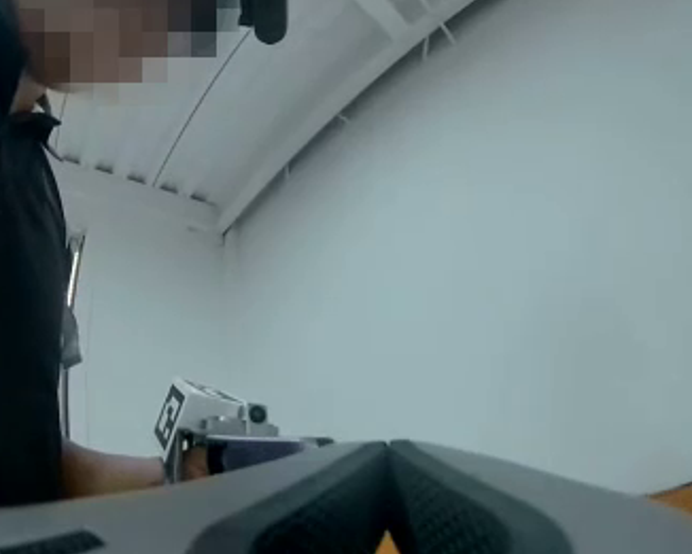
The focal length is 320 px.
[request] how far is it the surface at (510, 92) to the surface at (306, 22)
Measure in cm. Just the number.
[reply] 95.1
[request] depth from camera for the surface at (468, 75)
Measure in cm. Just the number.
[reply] 115.1
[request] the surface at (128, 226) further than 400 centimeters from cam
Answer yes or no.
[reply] No.
